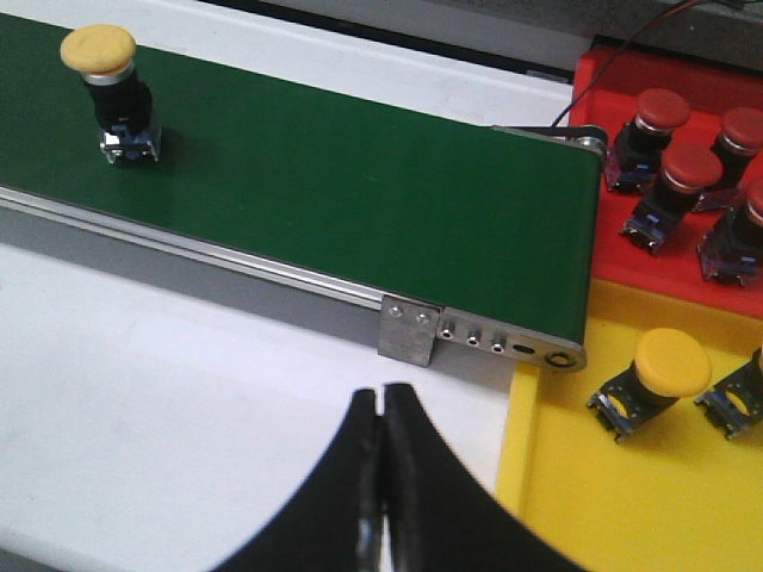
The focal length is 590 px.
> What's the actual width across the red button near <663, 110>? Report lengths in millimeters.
Approximately 35 mm
